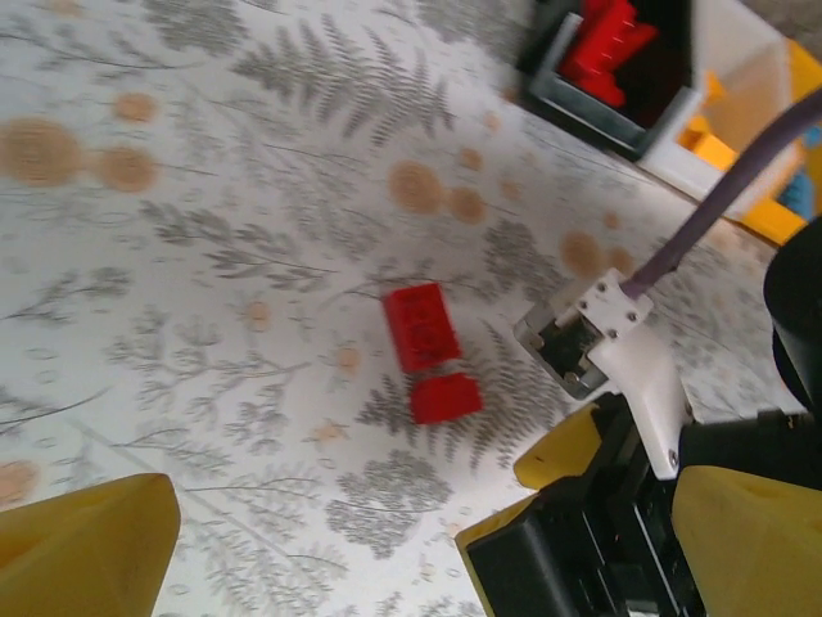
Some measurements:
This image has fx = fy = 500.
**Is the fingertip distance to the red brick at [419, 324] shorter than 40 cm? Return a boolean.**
True

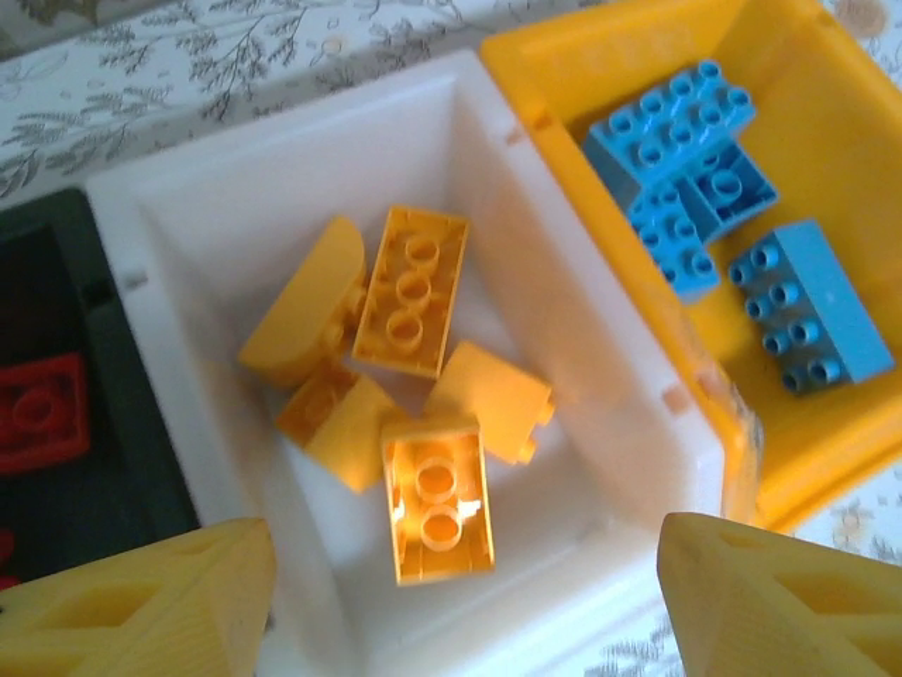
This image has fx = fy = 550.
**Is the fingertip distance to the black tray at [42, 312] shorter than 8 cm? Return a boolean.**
False

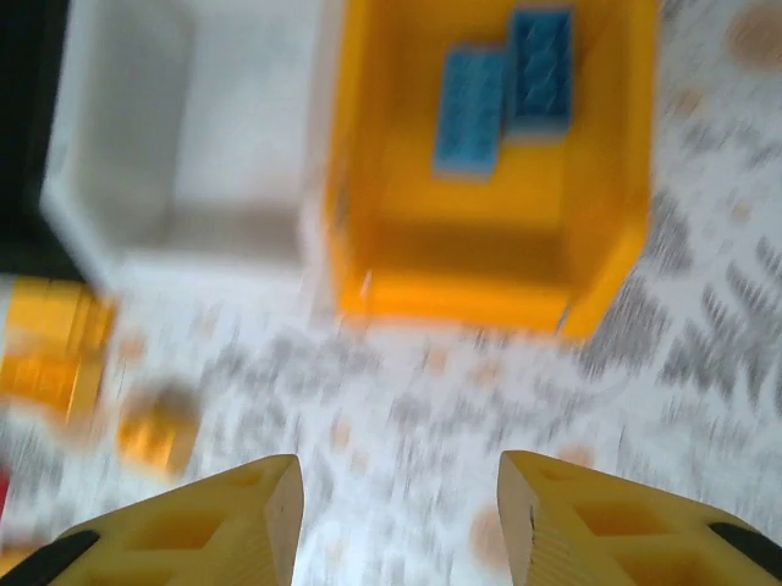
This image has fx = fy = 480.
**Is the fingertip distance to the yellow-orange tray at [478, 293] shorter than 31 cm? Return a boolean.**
True

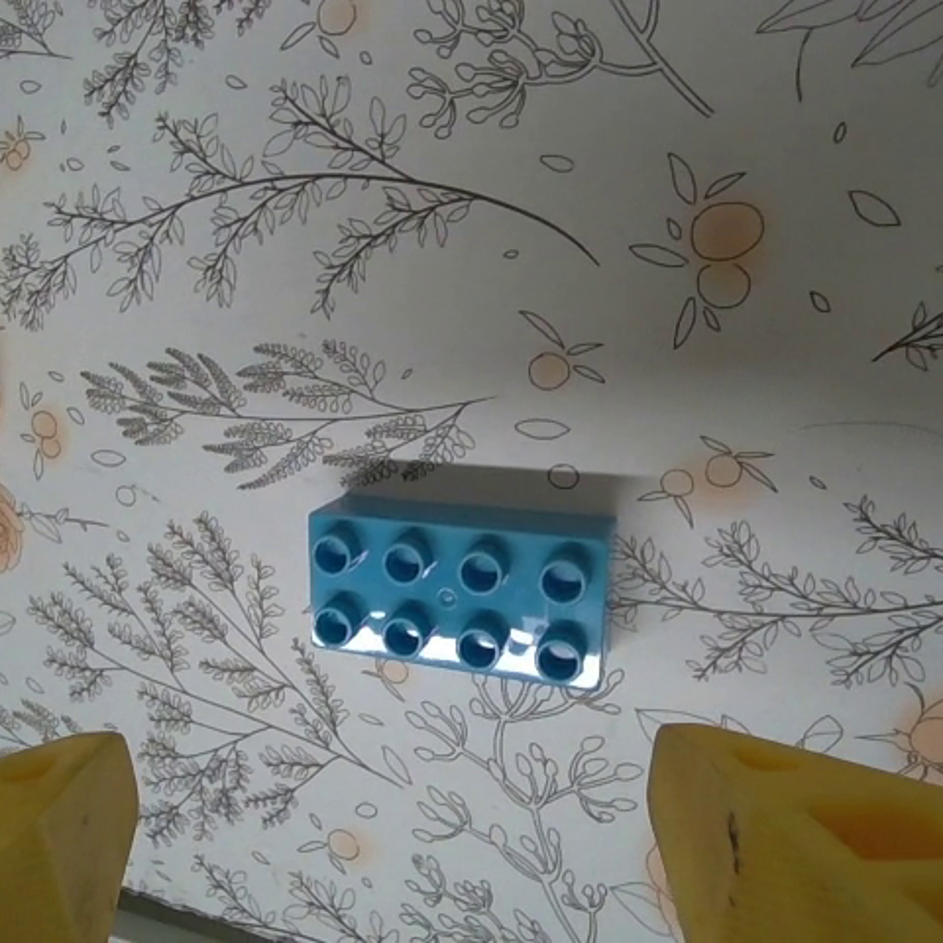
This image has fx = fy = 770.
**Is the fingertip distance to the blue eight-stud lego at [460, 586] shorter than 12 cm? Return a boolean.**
True

